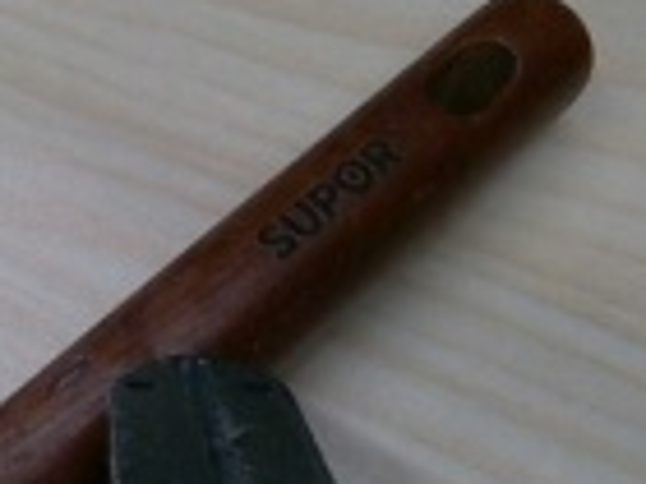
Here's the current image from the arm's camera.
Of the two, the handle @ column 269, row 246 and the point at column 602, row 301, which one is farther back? The point at column 602, row 301.
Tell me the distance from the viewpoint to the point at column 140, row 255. 13.6 centimetres.
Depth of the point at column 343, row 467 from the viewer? 12.2 centimetres.
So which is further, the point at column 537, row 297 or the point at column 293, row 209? The point at column 537, row 297.
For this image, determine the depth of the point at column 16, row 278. 13.1 centimetres.
